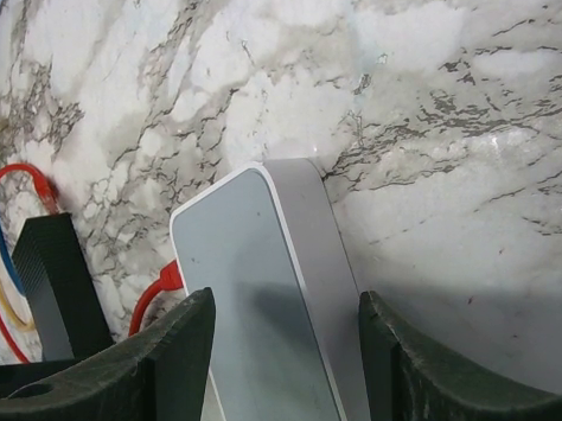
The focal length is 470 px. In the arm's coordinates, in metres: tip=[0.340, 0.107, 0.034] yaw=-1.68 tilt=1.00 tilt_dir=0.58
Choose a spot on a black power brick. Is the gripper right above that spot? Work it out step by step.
Black power brick: pixel (48, 259)
Going straight down, the gripper lands at: (285, 302)
Gap right in the picture ≈ -0.227 m
Gap up in the picture ≈ -0.014 m (measured parallel to the ground, though from here the point appears above the landing spot)
Picture right, in the arm's axes = (cos(yaw), sin(yaw)) = (cos(-1.68), sin(-1.68)) = (-0.109, -0.994)
Picture up, in the arm's axes = (-sin(yaw), cos(yaw)) = (0.994, -0.109)
Move = gap right × picture right + gap up × picture up = -0.227 × (-0.109, -0.994) + (-0.014) × (0.994, -0.109) = (0.011, 0.227) m
New position = tip + move = (0.340, 0.107) + (0.011, 0.227) = (0.351, 0.334) m
Length of the move = √(0.011² + 0.227²) = 0.227 m
Lined up (within 0.02 m)? 0.227 ≥ 0.02, so no
